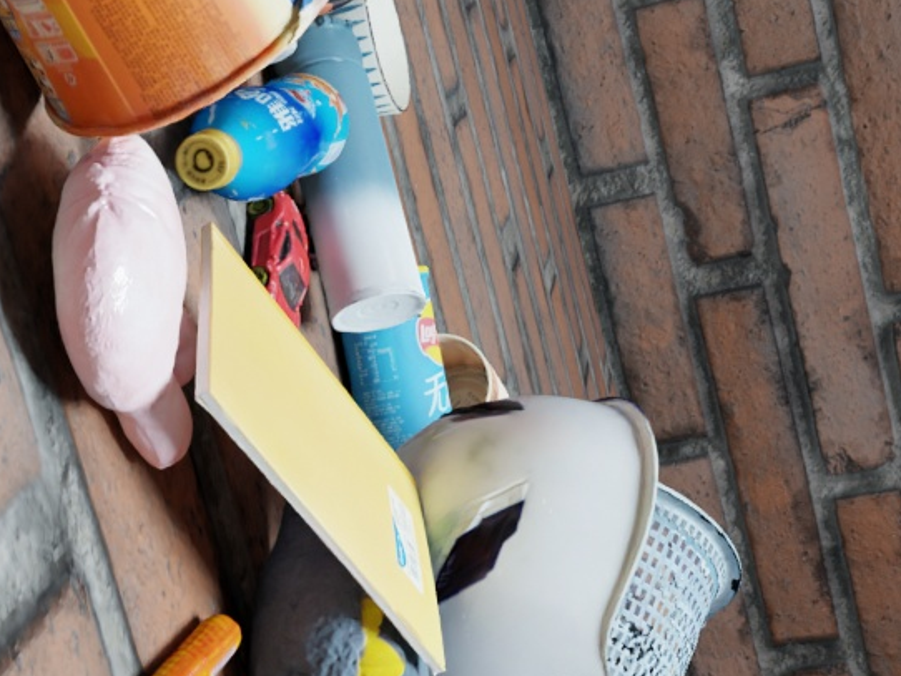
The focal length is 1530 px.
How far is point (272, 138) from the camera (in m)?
0.852
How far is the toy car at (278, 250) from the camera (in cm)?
93.2
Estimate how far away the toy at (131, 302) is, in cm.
67.1
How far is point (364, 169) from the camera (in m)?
0.984
